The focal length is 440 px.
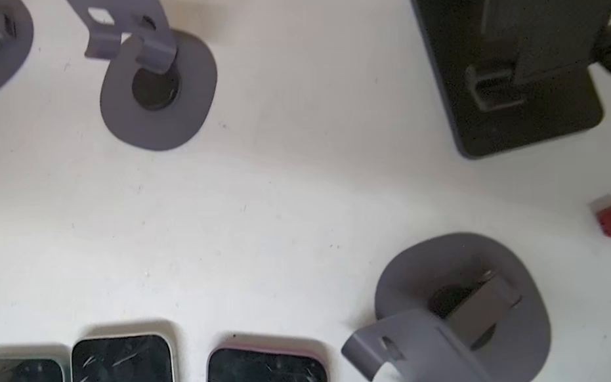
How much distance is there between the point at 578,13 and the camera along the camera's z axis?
222 mm

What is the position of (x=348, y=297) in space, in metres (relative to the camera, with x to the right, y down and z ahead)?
(0.022, 0.059, 0.274)

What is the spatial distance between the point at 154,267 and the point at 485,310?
18.7 centimetres

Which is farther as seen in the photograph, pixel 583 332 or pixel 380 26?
pixel 380 26

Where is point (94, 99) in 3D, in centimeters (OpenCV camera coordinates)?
(-15.2, -6.3, 29.3)

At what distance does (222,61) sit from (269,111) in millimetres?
47

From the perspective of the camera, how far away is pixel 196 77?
0.961 feet

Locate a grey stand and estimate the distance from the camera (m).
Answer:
(433, 361), 0.215 m

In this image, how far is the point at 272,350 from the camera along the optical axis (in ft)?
0.877

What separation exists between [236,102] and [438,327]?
0.174 metres

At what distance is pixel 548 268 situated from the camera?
27.6cm

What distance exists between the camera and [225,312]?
0.893 ft

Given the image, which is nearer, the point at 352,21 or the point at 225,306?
the point at 225,306

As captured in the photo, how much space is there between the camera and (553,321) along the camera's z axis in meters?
0.272

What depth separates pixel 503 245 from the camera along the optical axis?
0.278 meters

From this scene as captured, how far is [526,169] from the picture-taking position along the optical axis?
11.21 inches

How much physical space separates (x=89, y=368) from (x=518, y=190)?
0.272m
